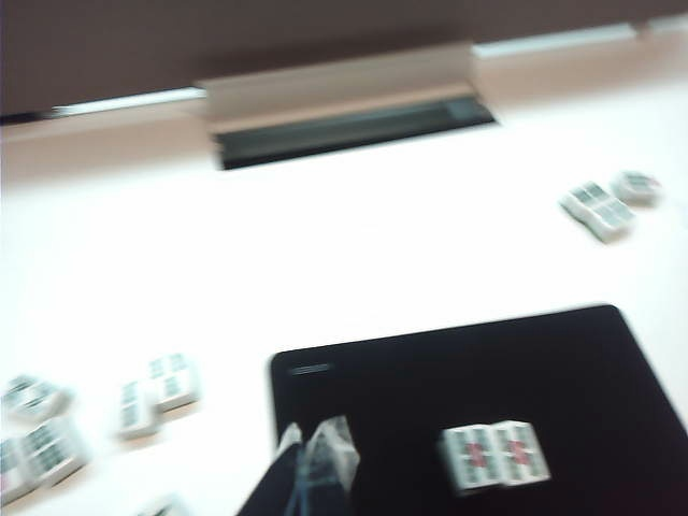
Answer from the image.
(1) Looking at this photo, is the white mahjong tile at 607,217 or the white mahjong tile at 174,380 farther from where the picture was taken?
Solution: The white mahjong tile at 607,217.
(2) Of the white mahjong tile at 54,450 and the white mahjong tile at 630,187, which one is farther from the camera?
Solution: The white mahjong tile at 630,187.
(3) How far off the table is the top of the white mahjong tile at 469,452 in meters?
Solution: 0.049 m.
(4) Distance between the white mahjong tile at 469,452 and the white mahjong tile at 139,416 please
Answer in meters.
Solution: 0.270 m.
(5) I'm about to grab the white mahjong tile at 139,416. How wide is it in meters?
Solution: 0.029 m.
